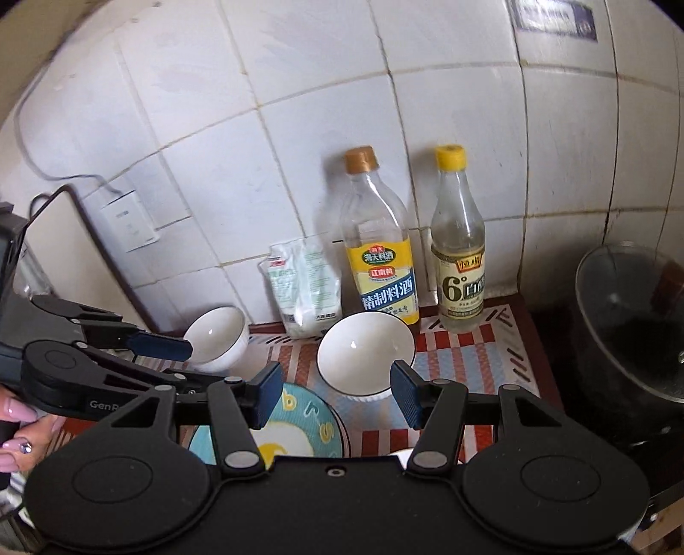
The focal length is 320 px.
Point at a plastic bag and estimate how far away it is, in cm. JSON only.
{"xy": [300, 268], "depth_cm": 43.4}
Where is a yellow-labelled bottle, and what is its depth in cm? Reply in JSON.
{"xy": [457, 224], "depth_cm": 33.2}
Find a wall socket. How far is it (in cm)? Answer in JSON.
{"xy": [127, 216], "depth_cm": 45.4}
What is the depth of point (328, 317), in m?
0.44
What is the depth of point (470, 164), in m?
0.34
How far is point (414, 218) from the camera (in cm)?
39.5
